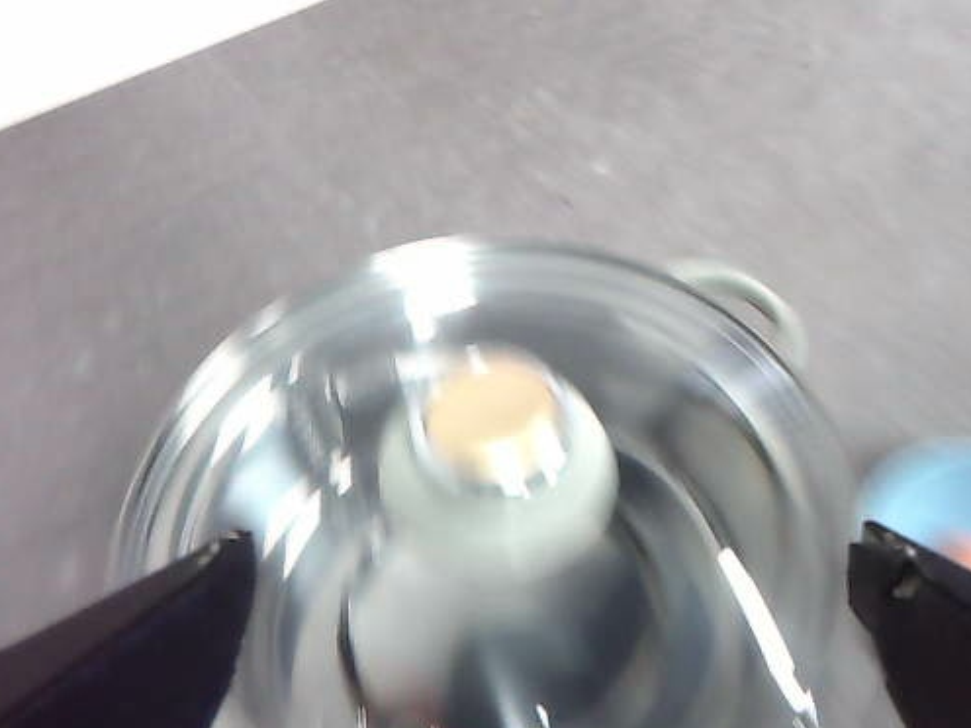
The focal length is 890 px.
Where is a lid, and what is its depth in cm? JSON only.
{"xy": [539, 496], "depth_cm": 26.1}
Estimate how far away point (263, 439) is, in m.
0.317
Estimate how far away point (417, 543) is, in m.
0.270
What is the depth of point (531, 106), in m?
0.618
